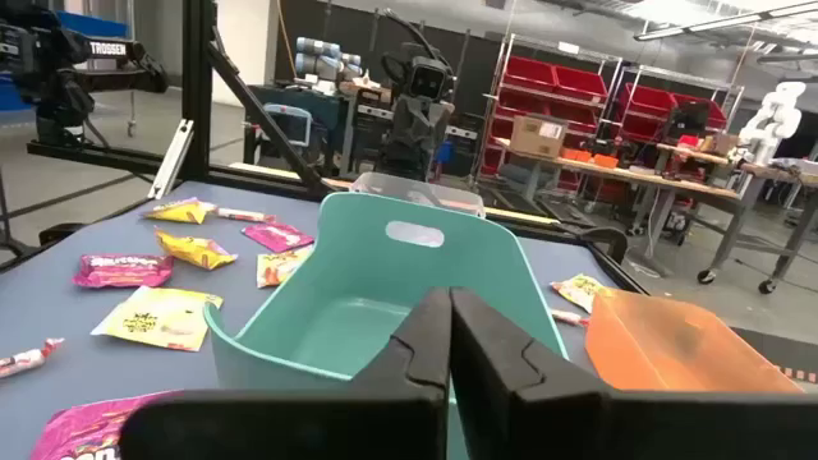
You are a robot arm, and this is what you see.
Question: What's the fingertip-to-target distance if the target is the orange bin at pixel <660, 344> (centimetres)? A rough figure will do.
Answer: 45

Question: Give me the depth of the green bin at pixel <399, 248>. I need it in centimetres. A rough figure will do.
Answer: 43

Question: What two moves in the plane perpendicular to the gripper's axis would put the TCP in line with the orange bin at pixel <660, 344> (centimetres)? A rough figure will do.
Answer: right by 26, then down by 22

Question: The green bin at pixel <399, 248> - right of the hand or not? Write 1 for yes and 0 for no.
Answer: 0

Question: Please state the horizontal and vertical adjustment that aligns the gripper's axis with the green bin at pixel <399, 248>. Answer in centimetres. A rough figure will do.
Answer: left by 2, then down by 11

